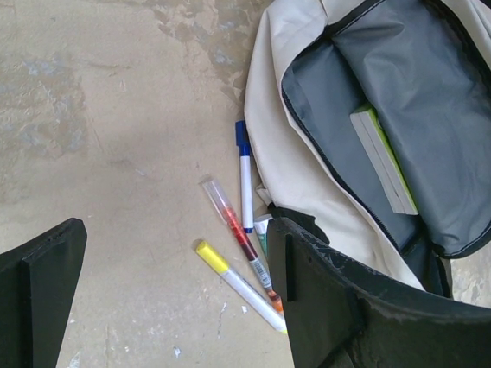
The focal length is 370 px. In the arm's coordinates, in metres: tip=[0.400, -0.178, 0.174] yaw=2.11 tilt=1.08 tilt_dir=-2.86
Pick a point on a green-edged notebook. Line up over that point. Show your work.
Green-edged notebook: pixel (381, 161)
Spot straight below the gripper: (101, 231)
Offset right in the image ≈ 0.291 m
Offset up in the image ≈ 0.076 m
Image right, in the arm's axes = (cos(yaw), sin(yaw)) = (cos(2.11), sin(2.11)) = (-0.513, 0.858)
Image up, in the arm's axes = (-sin(yaw), cos(yaw)) = (-0.858, -0.513)
Move = offset right × image right + offset up × image up = 0.291 × (-0.513, 0.858) + 0.076 × (-0.858, -0.513) = (-0.214, 0.211) m
New position = tip + move = (0.400, -0.178) + (-0.214, 0.211) = (0.186, 0.033) m
Length of the move = √((-0.214)² + 0.211²) = 0.301 m
Lined up before moving (within 0.02 m)? 0.301 ≥ 0.02, so no
